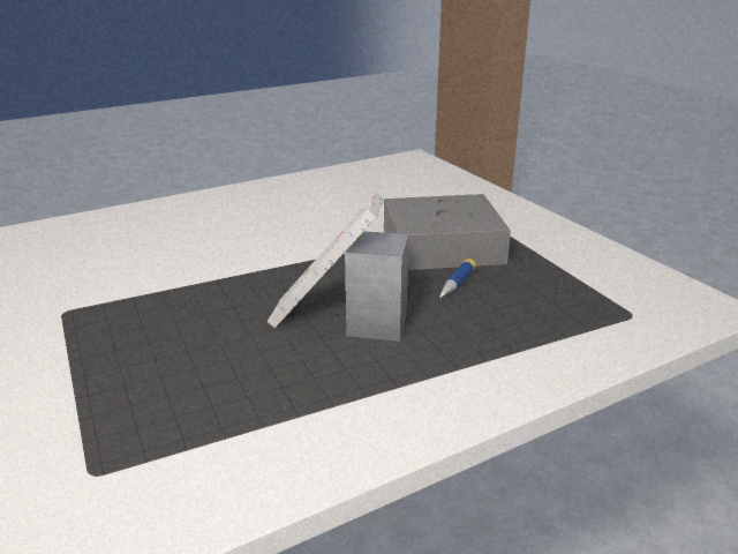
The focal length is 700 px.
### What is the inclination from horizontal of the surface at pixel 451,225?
6 deg

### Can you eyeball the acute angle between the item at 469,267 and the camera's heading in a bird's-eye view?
28 deg

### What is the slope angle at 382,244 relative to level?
0 deg

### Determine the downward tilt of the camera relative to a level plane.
28 deg

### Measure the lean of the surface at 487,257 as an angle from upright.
0 deg

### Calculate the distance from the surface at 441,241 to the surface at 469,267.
2.0 inches

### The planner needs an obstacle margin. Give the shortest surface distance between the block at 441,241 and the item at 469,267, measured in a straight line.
0.3 inches

